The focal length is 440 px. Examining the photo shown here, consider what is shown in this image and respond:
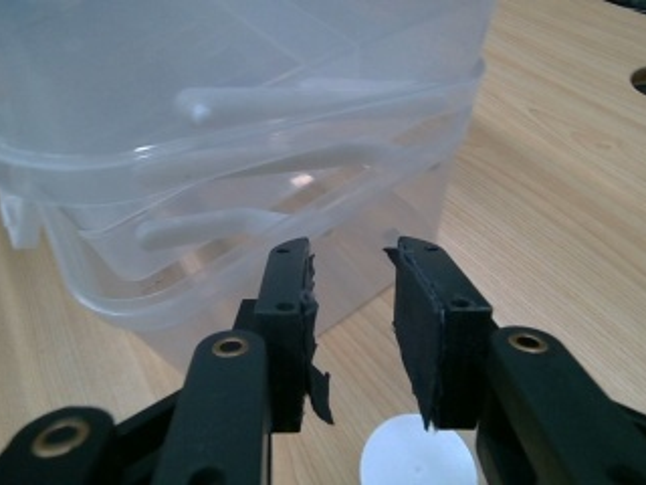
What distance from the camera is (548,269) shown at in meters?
0.255

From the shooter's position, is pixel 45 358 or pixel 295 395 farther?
pixel 45 358

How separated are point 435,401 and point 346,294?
15.5 cm

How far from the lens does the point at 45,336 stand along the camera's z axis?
0.261 m

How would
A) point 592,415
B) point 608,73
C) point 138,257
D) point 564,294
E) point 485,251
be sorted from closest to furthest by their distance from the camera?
point 592,415 → point 138,257 → point 564,294 → point 485,251 → point 608,73

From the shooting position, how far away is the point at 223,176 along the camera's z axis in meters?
0.146

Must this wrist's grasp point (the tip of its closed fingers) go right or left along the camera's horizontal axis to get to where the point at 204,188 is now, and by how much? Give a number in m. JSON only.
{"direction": "left", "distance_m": 0.047}

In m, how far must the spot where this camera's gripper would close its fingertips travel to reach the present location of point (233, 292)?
0.068

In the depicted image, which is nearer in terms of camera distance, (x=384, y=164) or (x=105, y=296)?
(x=105, y=296)

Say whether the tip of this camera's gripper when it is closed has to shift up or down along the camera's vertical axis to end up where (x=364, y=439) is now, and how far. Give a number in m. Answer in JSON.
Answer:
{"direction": "down", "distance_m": 0.087}

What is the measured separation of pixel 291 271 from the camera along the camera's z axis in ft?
0.300

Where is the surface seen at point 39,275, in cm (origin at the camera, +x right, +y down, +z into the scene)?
(-19.0, 2.2, 29.1)

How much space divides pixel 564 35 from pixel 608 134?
0.459 ft

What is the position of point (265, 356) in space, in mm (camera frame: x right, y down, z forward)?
(-9, 18, 67)

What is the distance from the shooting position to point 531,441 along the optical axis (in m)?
0.055

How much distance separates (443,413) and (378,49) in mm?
129

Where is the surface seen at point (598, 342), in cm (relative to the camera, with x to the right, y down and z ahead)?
(14.2, 5.2, 22.6)

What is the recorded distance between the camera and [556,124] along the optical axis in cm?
33.1

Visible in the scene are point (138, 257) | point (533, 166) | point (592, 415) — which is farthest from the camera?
point (533, 166)

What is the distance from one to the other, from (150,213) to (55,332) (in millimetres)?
174

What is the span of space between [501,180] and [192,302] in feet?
0.763

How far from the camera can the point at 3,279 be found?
0.957ft

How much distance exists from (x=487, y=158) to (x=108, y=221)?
0.263 metres

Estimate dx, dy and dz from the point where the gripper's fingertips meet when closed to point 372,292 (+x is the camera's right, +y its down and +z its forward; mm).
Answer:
(20, 21, 136)

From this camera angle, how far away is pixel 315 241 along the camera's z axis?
0.183 meters

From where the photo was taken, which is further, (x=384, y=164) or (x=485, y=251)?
(x=485, y=251)

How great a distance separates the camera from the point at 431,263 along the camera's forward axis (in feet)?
0.297
